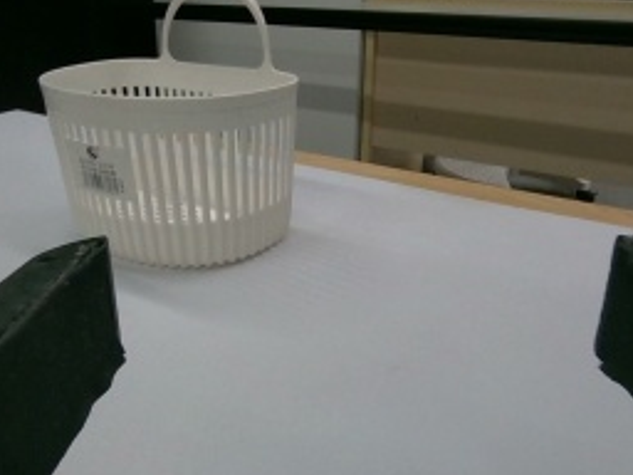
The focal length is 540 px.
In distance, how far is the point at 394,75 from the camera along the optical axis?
4.824 ft

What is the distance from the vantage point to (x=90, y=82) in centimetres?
36.4

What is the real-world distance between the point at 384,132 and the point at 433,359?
4.511 feet

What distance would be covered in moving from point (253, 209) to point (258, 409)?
130 millimetres

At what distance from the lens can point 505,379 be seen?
23.5 cm

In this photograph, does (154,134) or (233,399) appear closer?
(233,399)

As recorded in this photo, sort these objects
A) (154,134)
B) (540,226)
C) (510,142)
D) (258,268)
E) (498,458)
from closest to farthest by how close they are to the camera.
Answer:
1. (498,458)
2. (154,134)
3. (258,268)
4. (540,226)
5. (510,142)

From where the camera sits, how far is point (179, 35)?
172.2cm

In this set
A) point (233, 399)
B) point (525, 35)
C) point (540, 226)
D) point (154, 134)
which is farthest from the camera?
point (525, 35)

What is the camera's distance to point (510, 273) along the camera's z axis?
31.8 centimetres

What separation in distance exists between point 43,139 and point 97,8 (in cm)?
114.1

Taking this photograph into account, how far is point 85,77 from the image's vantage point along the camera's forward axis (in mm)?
360

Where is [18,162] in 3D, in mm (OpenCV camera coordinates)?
(-276, -70, 491)

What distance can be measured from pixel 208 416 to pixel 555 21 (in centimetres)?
101.9

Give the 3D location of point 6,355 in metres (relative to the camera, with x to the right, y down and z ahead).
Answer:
(-0.037, 0.014, 0.063)

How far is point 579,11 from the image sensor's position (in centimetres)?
117.7

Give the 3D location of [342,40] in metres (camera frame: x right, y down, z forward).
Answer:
(0.072, -0.546, 1.479)

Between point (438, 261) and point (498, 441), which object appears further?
point (438, 261)

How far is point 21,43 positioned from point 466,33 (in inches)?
42.14

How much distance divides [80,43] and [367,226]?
1406 mm

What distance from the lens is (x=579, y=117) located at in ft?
4.26

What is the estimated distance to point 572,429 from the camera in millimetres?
209

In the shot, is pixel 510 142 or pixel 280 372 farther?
pixel 510 142
